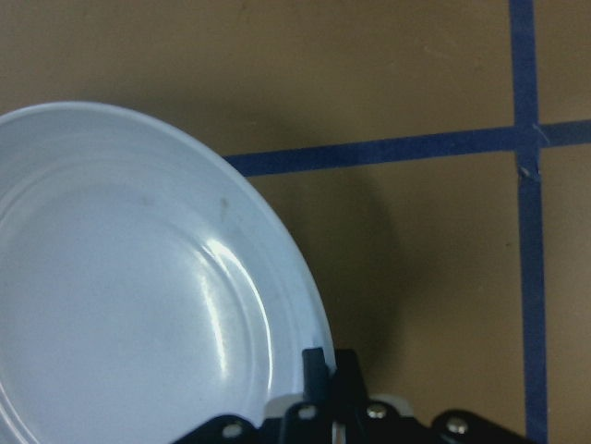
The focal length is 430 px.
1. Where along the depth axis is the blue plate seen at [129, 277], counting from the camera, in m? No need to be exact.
That's 0.19 meters.
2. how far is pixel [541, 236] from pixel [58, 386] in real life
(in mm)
Around 229 millimeters, point to point.
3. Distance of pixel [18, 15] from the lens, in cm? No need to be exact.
It's roughly 19 centimeters from the lens.
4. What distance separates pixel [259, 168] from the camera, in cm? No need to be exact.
19 centimeters, roughly.
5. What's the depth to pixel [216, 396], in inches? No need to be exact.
Somewhere near 8 inches.
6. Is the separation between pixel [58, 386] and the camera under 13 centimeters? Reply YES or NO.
NO.
